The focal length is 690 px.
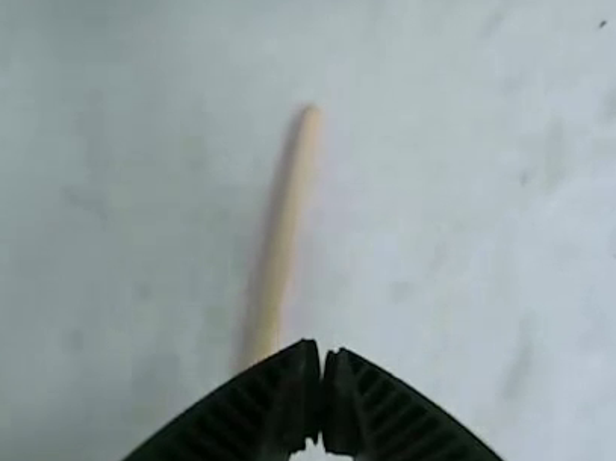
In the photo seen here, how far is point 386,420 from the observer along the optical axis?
0.359 ft

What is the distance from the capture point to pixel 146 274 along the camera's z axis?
176mm

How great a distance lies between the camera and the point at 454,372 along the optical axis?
170 millimetres

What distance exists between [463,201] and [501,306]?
2.9cm

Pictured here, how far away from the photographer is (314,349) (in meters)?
0.135

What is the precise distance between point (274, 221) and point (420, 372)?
54 millimetres

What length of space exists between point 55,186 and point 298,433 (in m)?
0.098

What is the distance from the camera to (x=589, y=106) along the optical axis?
0.182 m

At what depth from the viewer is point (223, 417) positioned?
0.363 ft

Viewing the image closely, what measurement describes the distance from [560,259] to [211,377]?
0.094m

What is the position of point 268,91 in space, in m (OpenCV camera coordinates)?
(-0.010, -0.036, 0.184)

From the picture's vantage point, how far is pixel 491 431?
168 mm

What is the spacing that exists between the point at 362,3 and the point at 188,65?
0.161ft

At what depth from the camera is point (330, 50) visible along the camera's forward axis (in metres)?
0.186

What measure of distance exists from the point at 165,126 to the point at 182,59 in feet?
0.061

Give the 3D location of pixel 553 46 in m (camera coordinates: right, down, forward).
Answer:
(0.066, -0.049, 0.185)

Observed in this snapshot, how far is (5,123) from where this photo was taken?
18.3cm

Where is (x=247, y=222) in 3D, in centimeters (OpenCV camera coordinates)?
(-1.6, -0.2, 17.8)
